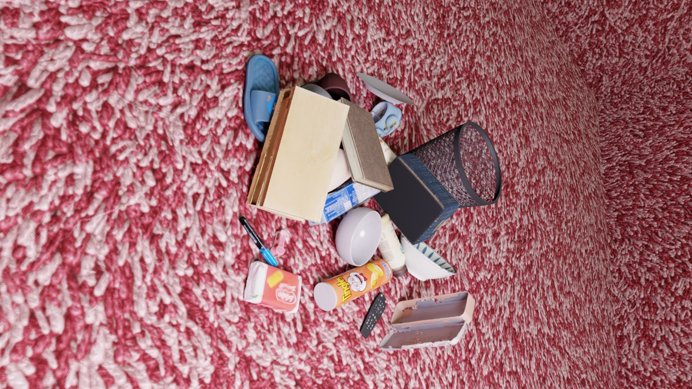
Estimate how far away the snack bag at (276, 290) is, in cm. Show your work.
Opposite edges: (246, 280), (300, 296)
Real size: about 11.0 cm
Apparent size = sqrt((300 - 246)^2 + (296 - 280)^2) = 56 px
Focal length: about 500 px
Distance = focal length * real size / apparent size = 500 * 11.0 / 56 = 98.2 cm
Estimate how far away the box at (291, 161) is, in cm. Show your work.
Opposite edges: (317, 94), (281, 216)
Real size: about 25.6 cm
Apparent size = sqrt((317 - 281)^2 + (216 - 94)^2) = 127 px
Distance = focal length * real size / apparent size = 500 * 25.6 / 127 = 100.8 cm
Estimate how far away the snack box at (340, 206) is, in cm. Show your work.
Opposite edges: (309, 225), (374, 188)
Real size: about 17.4 cm
Apparent size = sqrt((374 - 309)^2 + (225 - 188)^2) = 75 px
Distance = focal length * real size / apparent size = 500 * 17.4 / 75 = 116.0 cm
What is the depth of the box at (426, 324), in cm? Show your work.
Opposite edges: (379, 346), (474, 299)
Real size: about 24.6 cm
Apparent size = sqrt((474 - 379)^2 + (346 - 299)^2) = 106 px
Distance = focal length * real size / apparent size = 500 * 24.6 / 106 = 116.0 cm
